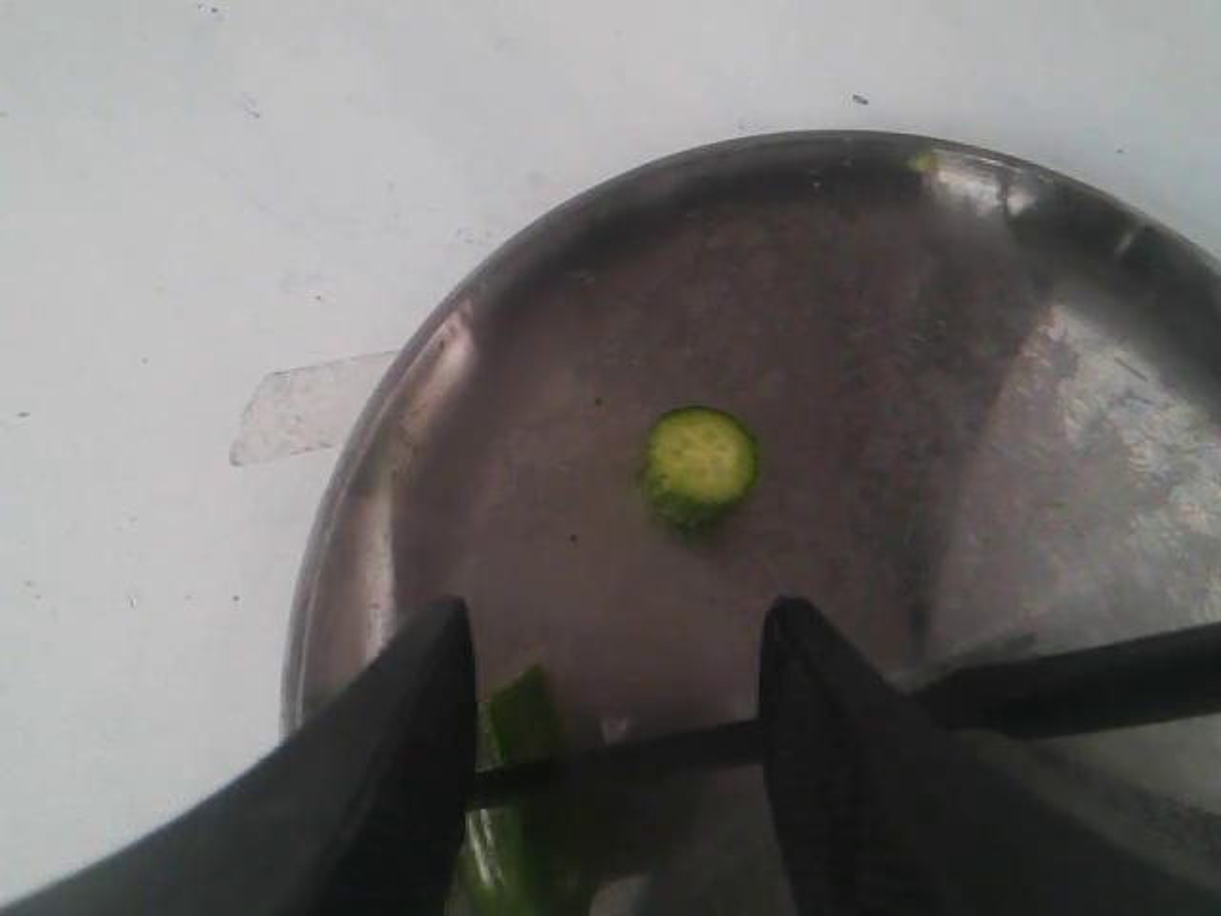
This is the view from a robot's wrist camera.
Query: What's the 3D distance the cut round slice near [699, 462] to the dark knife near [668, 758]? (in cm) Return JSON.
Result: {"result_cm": 6.0}
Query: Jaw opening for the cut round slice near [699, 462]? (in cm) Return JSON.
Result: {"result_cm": 2.7}
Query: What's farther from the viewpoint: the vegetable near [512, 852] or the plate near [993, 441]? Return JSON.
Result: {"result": "plate"}
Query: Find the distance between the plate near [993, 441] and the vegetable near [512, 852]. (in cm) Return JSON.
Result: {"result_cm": 14.2}
